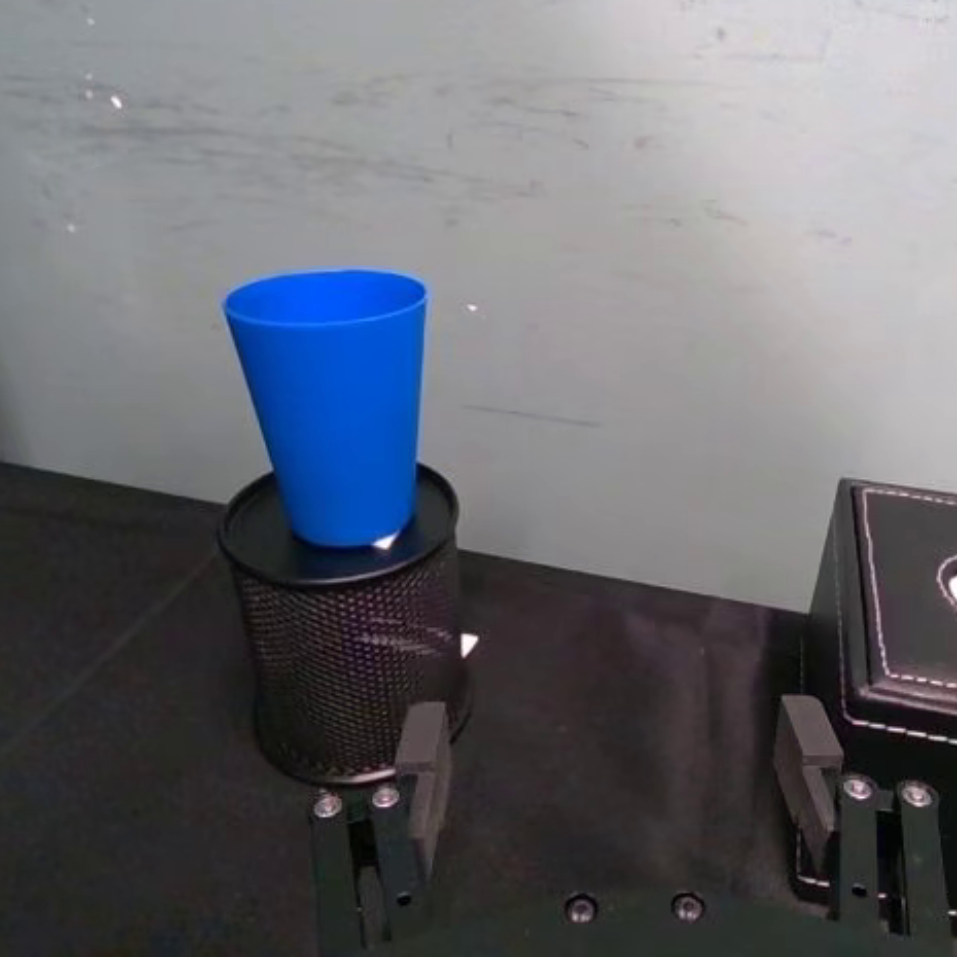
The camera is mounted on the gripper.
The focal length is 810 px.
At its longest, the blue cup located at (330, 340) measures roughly 94 mm.
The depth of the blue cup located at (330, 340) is 231 mm.
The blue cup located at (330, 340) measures 50 mm across.
